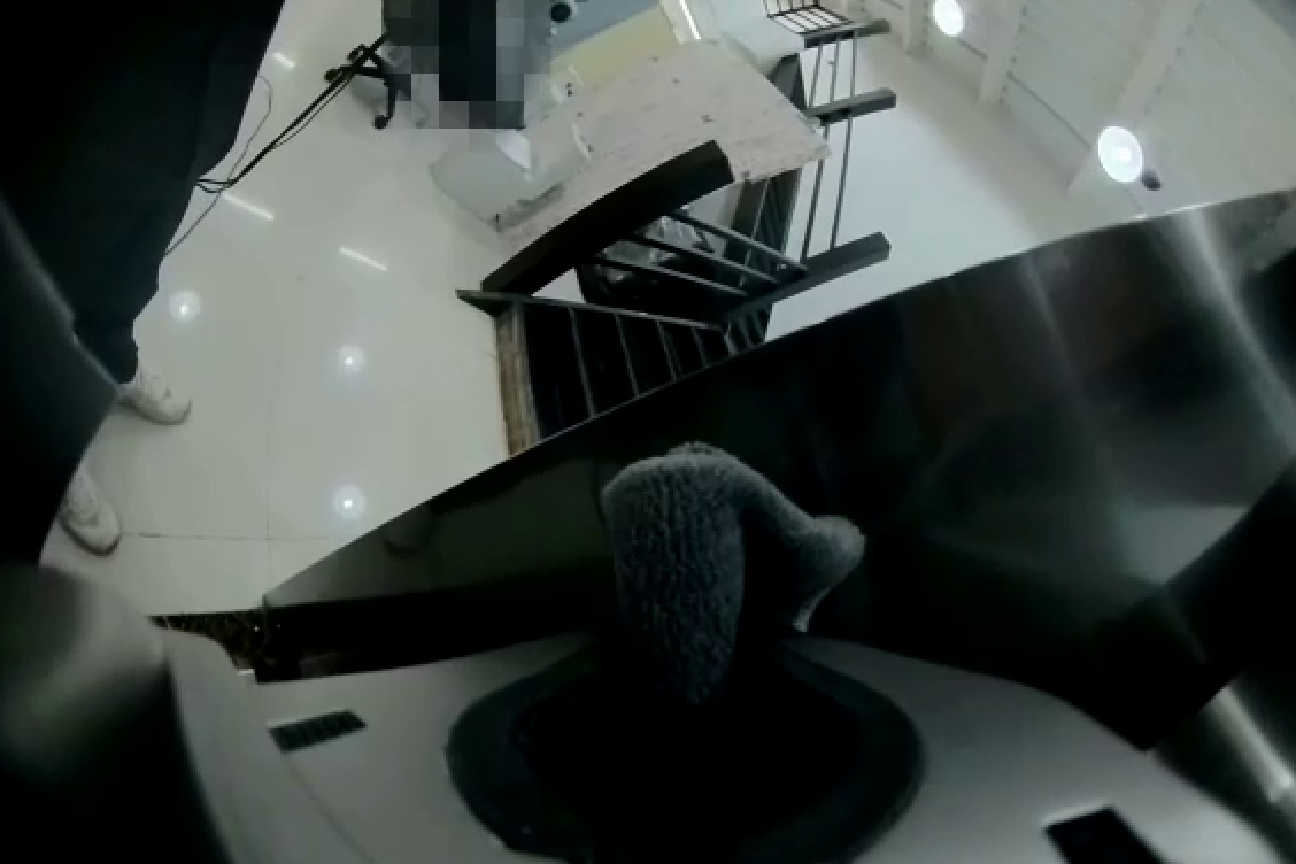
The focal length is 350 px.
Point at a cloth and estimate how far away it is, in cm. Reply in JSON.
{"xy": [690, 548], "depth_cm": 8.1}
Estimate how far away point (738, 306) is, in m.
2.210
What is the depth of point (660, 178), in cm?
116.5
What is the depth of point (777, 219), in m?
2.340
